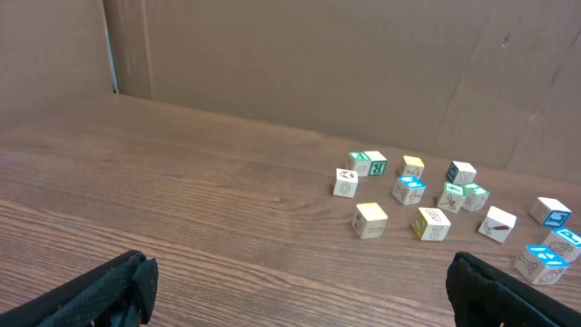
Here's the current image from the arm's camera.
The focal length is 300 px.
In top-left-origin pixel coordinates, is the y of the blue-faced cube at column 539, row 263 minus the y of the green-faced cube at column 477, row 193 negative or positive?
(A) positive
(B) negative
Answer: A
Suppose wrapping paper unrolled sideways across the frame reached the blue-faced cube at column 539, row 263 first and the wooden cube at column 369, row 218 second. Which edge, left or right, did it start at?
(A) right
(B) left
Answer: A
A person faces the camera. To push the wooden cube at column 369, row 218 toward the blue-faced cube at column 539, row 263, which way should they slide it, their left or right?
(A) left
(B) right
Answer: A
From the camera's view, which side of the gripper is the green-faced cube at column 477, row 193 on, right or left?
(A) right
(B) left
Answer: A
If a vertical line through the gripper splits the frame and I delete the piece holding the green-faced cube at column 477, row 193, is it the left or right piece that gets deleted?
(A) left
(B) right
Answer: B
